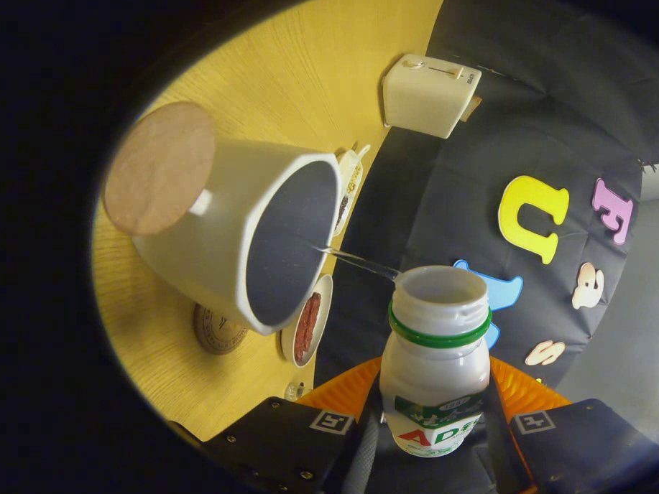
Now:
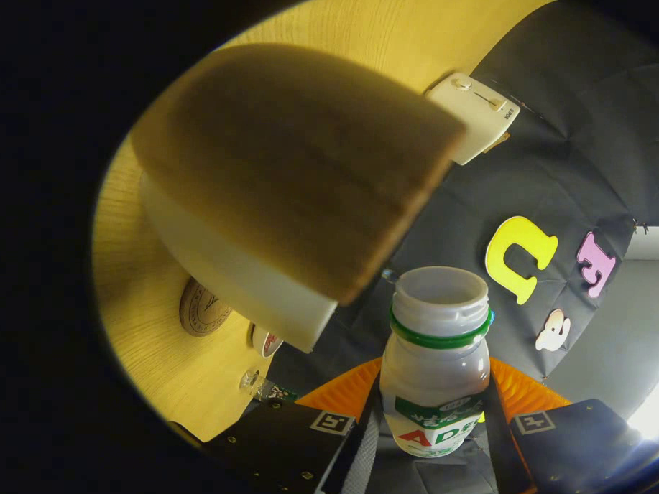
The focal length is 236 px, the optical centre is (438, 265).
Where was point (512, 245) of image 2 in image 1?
[523, 205]
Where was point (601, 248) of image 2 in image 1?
[615, 192]
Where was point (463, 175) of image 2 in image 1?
[454, 147]
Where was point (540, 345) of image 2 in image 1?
[577, 303]
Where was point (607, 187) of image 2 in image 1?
[602, 133]
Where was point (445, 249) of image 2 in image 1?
[456, 222]
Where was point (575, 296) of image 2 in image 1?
[601, 245]
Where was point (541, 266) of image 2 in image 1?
[558, 221]
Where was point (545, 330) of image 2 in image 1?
[579, 286]
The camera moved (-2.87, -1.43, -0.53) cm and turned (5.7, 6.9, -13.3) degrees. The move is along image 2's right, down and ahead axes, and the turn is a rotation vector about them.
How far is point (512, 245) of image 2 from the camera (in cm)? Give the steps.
Match in image 1: (523, 205)
Lens distortion: too large to triangulate
Depth by eye: about 94.7 cm
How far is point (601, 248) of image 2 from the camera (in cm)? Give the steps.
Match in image 1: (615, 192)
Lens distortion: too large to triangulate
Depth by eye: about 122.8 cm
